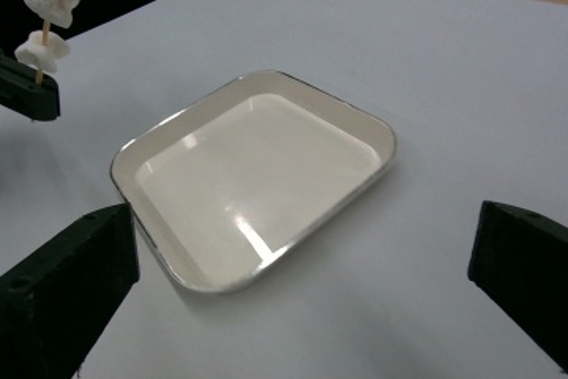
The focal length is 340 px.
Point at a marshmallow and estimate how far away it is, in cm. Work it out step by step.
Location: (35, 54)
Endpoints: (33, 64), (54, 33)
Size in pixels = sqrt((54 - 33)**2 + (64 - 33)**2) = 37 px
True size ~ 2.1 cm
Distance from the camera = focal length * true size / size in pixels = 340 * 2.1 / 37 = 19.3 cm
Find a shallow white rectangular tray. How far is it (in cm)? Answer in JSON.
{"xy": [246, 169], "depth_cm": 22.9}
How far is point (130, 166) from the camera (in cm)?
24.6
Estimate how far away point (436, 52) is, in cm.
27.9
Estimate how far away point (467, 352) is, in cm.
13.7
